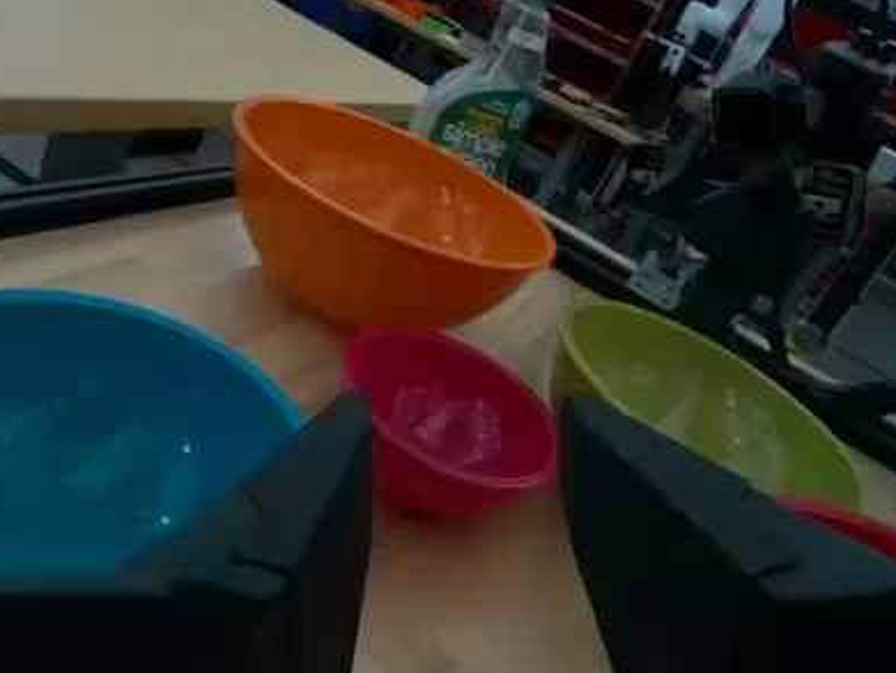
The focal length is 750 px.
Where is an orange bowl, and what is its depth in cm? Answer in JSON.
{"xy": [396, 240], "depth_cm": 37.7}
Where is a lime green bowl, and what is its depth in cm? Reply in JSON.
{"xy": [635, 361], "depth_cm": 50.2}
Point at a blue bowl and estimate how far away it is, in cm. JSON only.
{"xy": [8, 430], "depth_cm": 26.0}
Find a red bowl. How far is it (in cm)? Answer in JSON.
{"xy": [462, 421], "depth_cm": 38.5}
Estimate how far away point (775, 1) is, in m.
2.536
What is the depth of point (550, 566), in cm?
35.9
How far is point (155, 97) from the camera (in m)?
0.575
